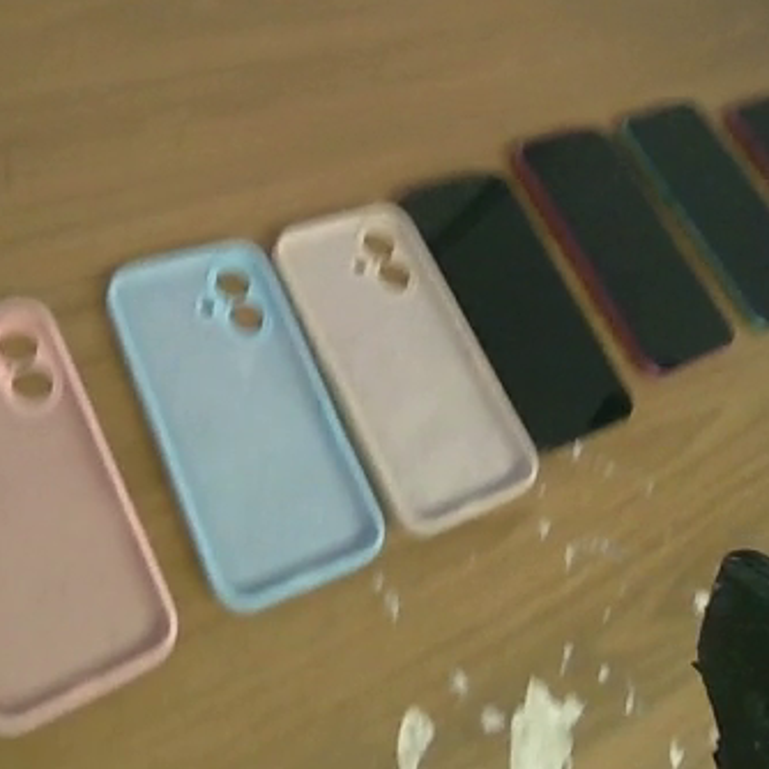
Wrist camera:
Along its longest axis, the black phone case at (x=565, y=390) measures 14.5 cm.
